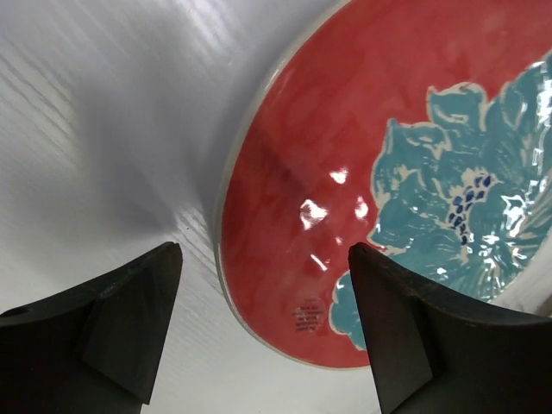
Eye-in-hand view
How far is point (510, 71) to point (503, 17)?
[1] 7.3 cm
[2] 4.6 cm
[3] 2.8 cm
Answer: [3] 2.8 cm
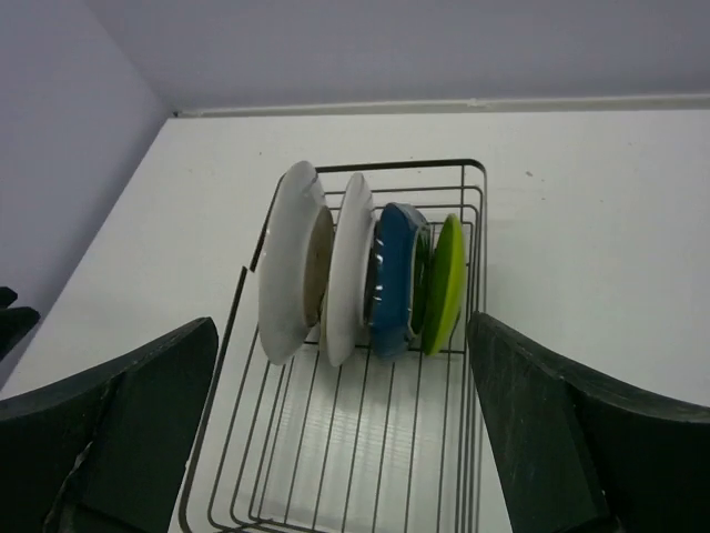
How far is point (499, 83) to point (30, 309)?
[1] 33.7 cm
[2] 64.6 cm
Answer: [2] 64.6 cm
